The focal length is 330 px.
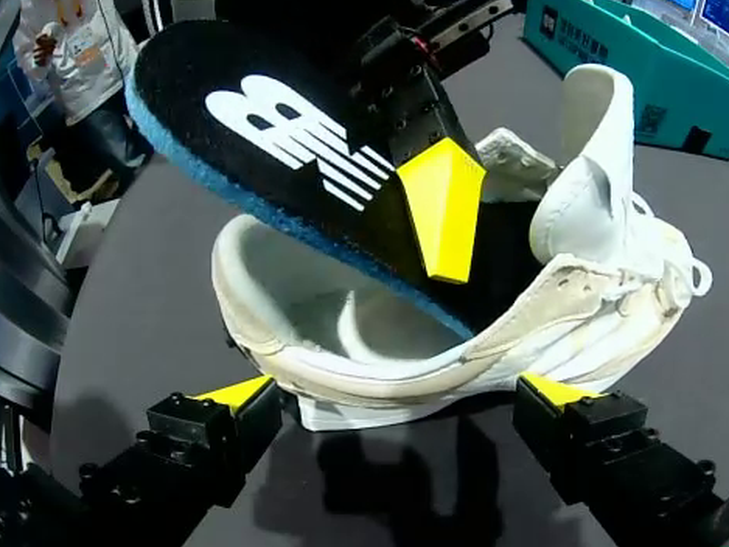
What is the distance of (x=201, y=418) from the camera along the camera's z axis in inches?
2.64

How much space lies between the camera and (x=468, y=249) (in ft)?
0.302

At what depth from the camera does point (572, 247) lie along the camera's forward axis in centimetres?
8.5

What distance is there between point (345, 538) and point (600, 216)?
0.194 m

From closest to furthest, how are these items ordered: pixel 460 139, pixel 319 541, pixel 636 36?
pixel 460 139 → pixel 319 541 → pixel 636 36

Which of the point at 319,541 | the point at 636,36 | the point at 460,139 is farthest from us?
the point at 636,36

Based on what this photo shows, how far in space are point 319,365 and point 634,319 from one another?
0.156m

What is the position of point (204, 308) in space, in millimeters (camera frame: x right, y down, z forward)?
(-122, 27, 229)

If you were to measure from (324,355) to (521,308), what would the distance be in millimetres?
66

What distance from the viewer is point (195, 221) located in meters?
0.279

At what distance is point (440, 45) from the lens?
106 mm

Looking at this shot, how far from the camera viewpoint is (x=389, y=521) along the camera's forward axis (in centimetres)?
14.3

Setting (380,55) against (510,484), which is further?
(510,484)

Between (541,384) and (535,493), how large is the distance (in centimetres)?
10.4

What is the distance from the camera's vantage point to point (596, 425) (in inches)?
2.32

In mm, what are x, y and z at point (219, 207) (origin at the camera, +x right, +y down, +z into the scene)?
(-137, -60, 285)

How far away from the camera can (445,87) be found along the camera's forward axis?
0.360 metres

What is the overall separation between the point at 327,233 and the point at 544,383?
88 millimetres

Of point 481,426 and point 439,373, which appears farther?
point 481,426

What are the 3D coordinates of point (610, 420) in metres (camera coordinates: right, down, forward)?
(0.059, 0.038, 0.059)

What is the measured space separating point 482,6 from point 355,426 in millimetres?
208

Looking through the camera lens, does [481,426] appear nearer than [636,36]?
Yes

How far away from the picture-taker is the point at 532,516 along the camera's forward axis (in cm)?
13.0
